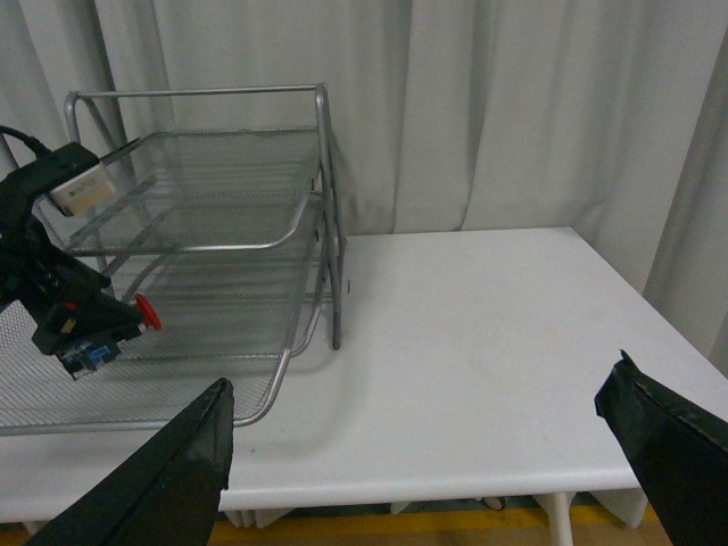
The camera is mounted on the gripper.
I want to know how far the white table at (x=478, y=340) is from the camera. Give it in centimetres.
53.2cm
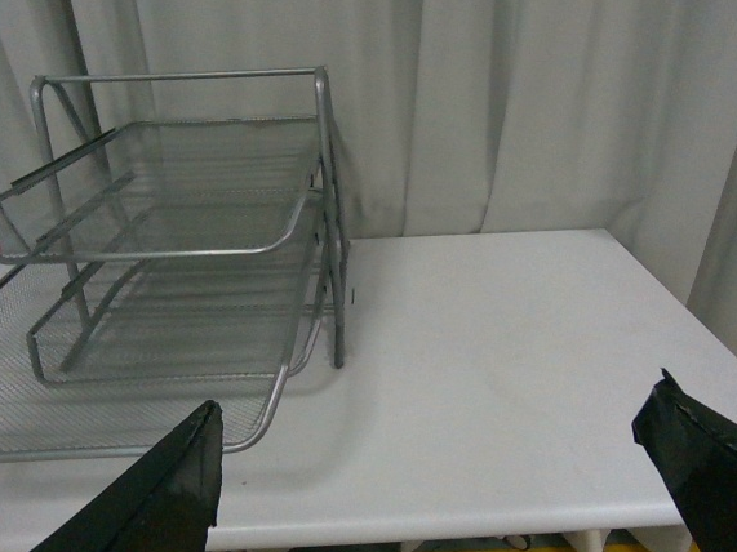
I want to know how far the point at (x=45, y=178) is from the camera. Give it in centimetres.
48.2cm
